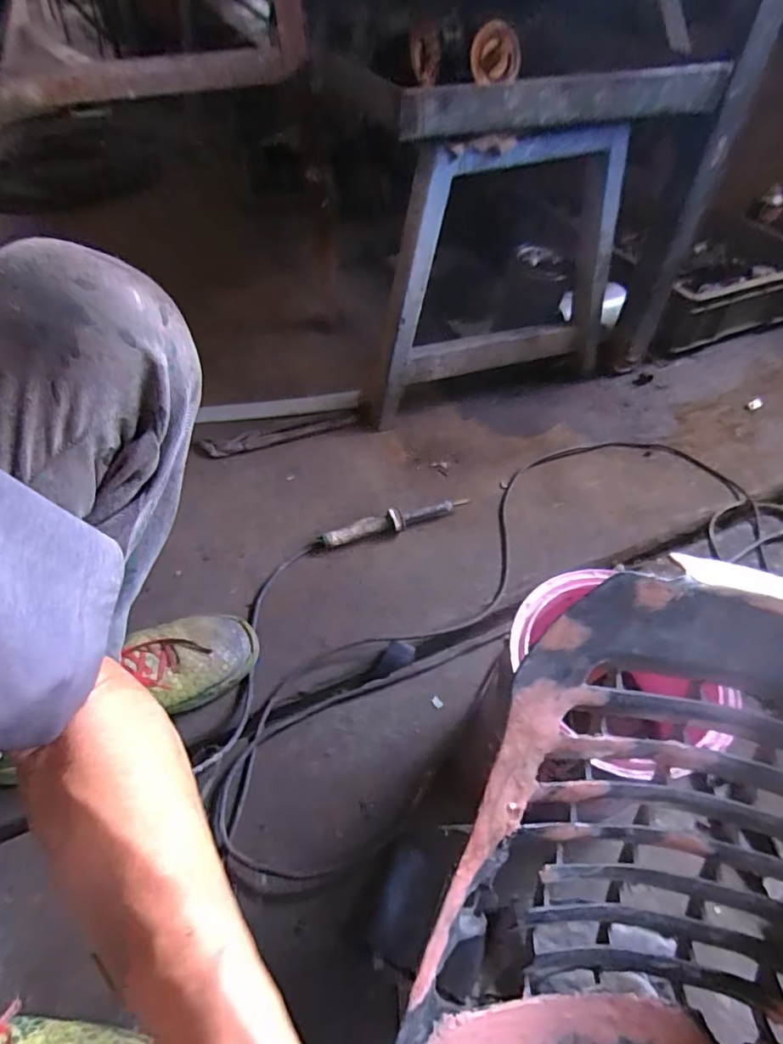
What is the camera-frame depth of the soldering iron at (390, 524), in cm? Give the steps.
Opposite edges: (321, 549), (459, 499)
True span across the line of sight ≈ 20.0 cm
Span in the image = √((459 - 321)² + (549 - 499)²) = 147 px
Focal length ≈ 540 px
Distance = focal length × true span / span in the image = 540 × 20.0 / 147 = 73.5 cm
